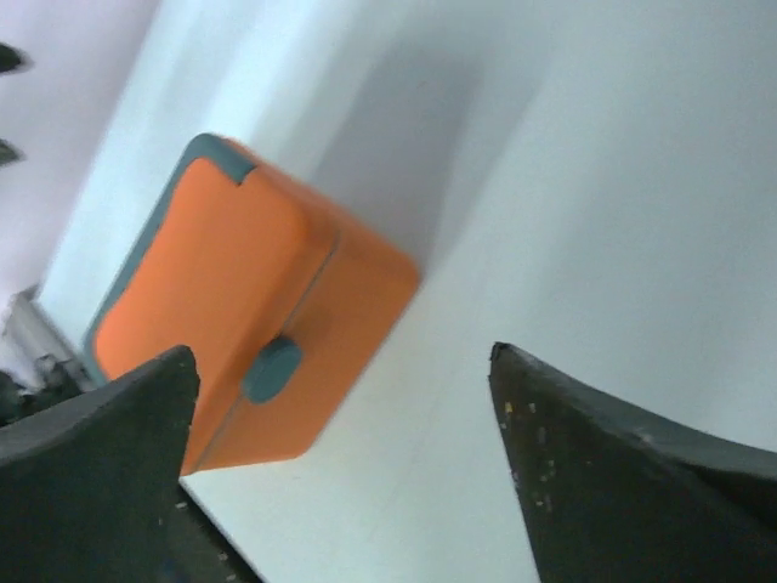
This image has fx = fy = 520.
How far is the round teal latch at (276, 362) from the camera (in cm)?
33.5
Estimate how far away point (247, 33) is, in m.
0.635
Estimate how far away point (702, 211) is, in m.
0.322
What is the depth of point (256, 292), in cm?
31.4
